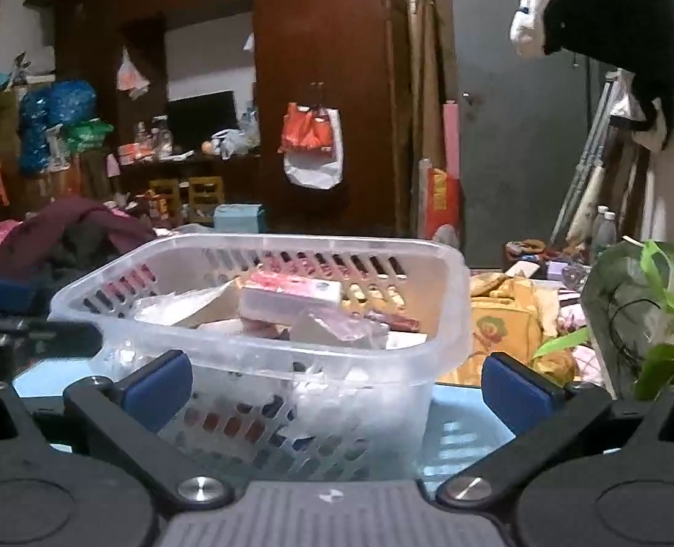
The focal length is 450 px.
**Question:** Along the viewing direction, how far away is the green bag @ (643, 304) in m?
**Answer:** 0.80 metres.

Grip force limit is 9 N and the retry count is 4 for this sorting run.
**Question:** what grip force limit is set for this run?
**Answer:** The grip force limit is 9 N.

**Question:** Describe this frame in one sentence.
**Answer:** A translucent plastic basket of packaged items sits on a light blue surface in front of an open two-finger gripper, with a cluttered room behind it.

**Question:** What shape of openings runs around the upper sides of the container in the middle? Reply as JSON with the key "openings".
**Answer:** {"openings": "slanted slots"}

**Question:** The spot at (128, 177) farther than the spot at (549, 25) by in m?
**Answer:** by 2.05 metres

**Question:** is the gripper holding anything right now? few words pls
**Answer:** No, nothing gripped

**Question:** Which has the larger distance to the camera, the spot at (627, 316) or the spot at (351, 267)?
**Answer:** the spot at (627, 316)

